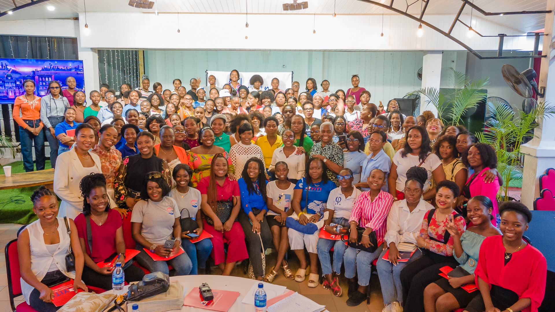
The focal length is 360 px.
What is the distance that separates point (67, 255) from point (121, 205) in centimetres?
87

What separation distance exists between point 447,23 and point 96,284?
9.44 metres

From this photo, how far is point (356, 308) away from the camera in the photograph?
11.0ft

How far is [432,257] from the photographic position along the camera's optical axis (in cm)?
312

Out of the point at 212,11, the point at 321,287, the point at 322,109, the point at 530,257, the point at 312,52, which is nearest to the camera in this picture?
the point at 530,257

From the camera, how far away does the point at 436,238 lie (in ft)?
10.2

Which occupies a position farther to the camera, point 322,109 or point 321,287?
point 322,109

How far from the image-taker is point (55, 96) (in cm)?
652

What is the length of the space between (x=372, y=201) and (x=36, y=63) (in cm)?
846

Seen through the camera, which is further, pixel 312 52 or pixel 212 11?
pixel 312 52

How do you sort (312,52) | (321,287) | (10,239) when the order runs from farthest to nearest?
(312,52)
(10,239)
(321,287)

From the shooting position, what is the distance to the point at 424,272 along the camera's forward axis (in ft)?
9.76

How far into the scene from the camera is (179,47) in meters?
8.89

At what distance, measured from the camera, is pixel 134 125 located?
420 cm

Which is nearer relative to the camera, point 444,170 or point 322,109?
point 444,170

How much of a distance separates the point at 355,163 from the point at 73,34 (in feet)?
26.4

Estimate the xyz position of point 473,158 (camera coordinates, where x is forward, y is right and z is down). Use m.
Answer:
(3.47, 1.90, 0.02)

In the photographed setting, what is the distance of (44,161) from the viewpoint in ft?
22.6

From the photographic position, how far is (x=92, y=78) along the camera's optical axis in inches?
348

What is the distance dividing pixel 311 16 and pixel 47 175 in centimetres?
670

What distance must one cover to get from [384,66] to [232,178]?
953 centimetres

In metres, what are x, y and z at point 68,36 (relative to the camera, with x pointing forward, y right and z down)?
(8.73, -5.06, -2.90)

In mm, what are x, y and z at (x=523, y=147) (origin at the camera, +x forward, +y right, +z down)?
(5070, 3464, -116)
